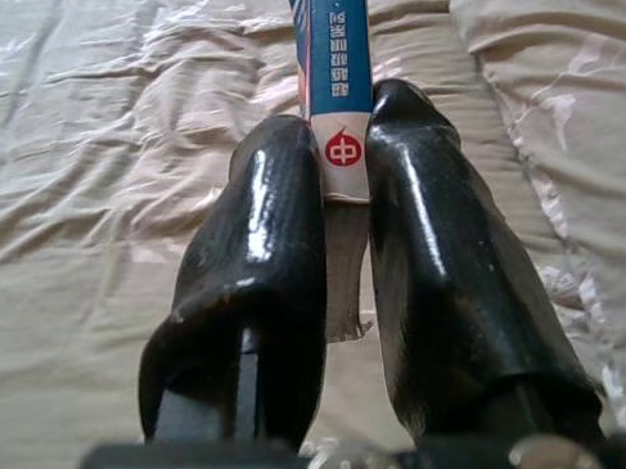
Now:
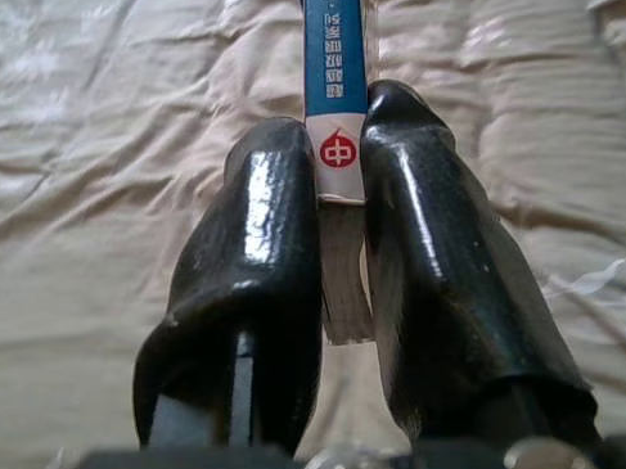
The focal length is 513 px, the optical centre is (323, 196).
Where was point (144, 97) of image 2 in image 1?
[70, 132]
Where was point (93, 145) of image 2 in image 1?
[19, 182]
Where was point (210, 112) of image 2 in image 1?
[138, 146]
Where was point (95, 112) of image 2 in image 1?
[18, 148]
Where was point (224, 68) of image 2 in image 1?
[149, 103]
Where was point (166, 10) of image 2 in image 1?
[84, 46]
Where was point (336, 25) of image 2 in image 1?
moved
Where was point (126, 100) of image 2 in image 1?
[51, 136]
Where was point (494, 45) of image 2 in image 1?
hidden
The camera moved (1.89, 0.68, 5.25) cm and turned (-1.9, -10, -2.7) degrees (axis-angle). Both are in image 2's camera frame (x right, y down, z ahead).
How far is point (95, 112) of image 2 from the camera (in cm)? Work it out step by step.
In image 1: (18, 148)
Lens distortion: small
Corrected for the turn = (18, 148) rotated by (1.9, 10, 2.7) degrees = (131, 124)
Disparity in x = 131 − 95 = 36 px
Pixels from centre = 131 − 323 = -192 px
Depth = (focal length × move right − pixels from centre × move ahead) ÷ disparity = (513 × 1.89 − (-192) × 5.25) ÷ 36 = (969.57 − (-1008)) ÷ 36 = 1977.57 ÷ 36 = 54.9 cm
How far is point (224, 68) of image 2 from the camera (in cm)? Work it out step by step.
In image 1: (149, 103)
Lens distortion: small
Corrected for the turn = (149, 103) rotated by (1.9, 10, 2.7) degrees = (248, 84)
Disparity in x = 248 − 224 = 24 px
Pixels from centre = 248 − 323 = -75 px
Depth = (focal length × move right − pixels from centre × move ahead) ÷ disparity = (513 × 1.89 − (-75) × 5.25) ÷ 24 = (969.57 − (-393.75)) ÷ 24 = 1363.32 ÷ 24 = 56.8 cm
